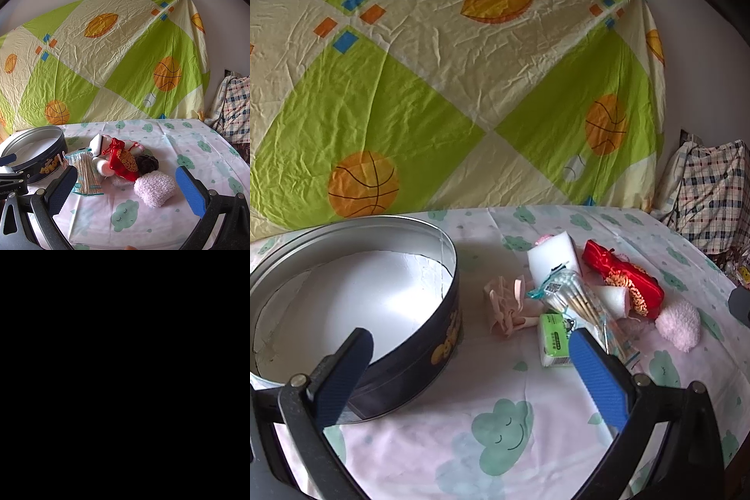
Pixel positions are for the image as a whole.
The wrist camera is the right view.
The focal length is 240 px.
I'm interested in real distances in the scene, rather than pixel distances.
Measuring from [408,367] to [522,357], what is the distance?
107 mm

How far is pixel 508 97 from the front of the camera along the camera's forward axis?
37.8 cm

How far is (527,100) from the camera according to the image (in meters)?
0.393

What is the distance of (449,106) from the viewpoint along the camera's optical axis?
35.4cm

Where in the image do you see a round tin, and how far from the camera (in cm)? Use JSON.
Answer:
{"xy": [350, 300], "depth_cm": 23.7}

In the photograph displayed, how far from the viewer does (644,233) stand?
1.545 feet

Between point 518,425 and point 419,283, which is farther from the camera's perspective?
point 419,283

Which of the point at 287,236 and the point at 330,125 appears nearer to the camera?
the point at 330,125

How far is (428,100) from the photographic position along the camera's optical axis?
0.334m

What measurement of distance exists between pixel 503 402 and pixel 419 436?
73 millimetres

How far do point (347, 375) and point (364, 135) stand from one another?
0.400 metres

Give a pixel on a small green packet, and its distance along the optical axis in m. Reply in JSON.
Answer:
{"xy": [554, 339], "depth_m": 0.193}

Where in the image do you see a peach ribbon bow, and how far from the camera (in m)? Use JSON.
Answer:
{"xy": [508, 308], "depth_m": 0.218}

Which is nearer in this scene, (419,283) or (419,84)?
(419,283)

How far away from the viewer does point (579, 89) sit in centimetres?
41.7

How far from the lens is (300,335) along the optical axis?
0.577 ft

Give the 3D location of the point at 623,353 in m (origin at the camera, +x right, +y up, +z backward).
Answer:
(0.111, -0.087, -0.170)

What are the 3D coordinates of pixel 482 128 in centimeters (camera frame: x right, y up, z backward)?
(-2.7, 22.9, -40.3)

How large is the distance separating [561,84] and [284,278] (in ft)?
1.991

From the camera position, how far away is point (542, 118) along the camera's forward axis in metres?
0.437
